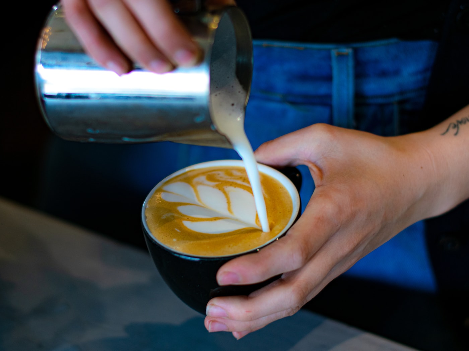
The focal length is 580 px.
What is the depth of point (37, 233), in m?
0.480
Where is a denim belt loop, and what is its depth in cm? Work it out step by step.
Pixel: (343, 87)
Edge pixels: (343, 48), (343, 127)
Size in pixels = 127 − 48 = 79 px
Actual size ≈ 6.0 cm
Depth = focal length × actual size ÷ size in pixels = 580 × 6.0 ÷ 79 = 44.1 cm
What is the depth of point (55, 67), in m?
0.312
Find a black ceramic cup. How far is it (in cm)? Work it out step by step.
Pixel: (206, 267)
Edge pixels: (170, 287), (293, 168)
Size in pixels = √((293 − 170)² + (287 − 168)²) = 171 px
Actual size ≈ 9.8 cm
Depth = focal length × actual size ÷ size in pixels = 580 × 9.8 ÷ 171 = 33.2 cm
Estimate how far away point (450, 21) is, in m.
0.424
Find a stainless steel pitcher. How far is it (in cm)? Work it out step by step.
Pixel: (140, 89)
Edge pixels: (39, 97), (251, 74)
Size in pixels = √((251 − 39)² + (97 − 74)²) = 213 px
Actual size ≈ 11.3 cm
Depth = focal length × actual size ÷ size in pixels = 580 × 11.3 ÷ 213 = 30.8 cm
